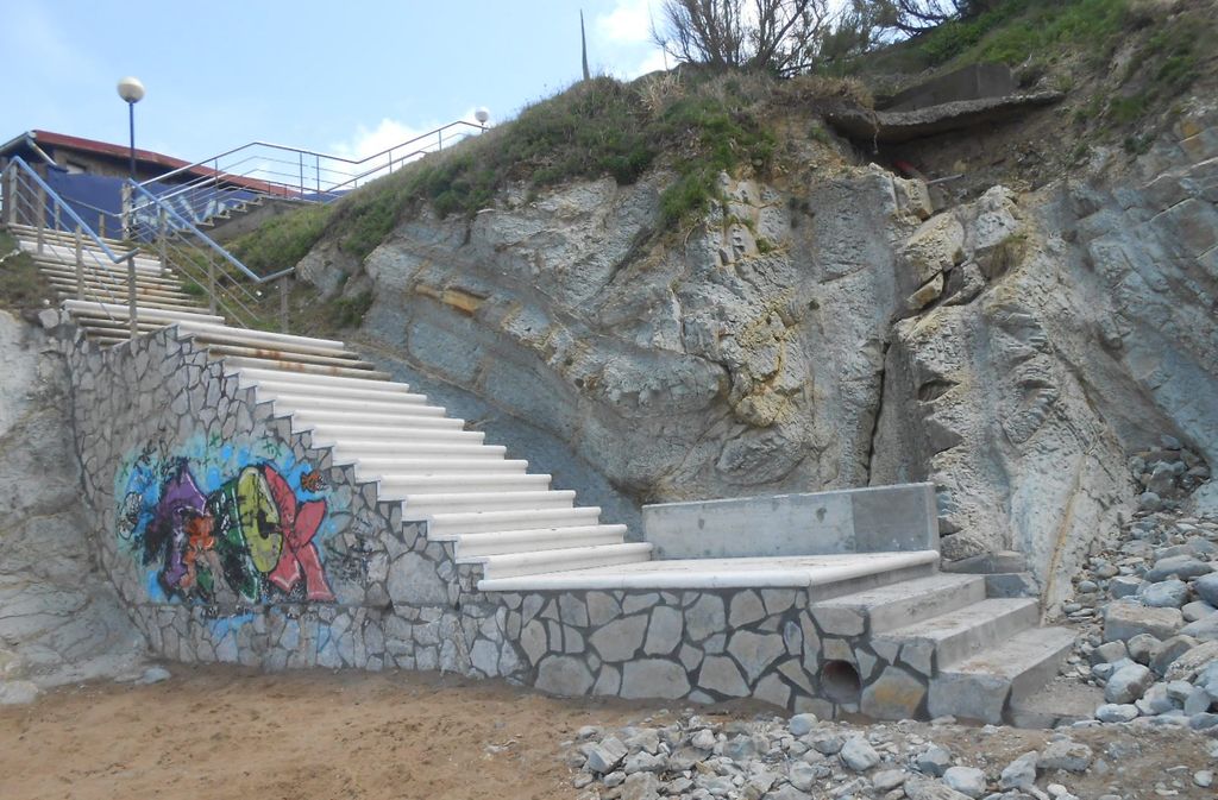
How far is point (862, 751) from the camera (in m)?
4.102
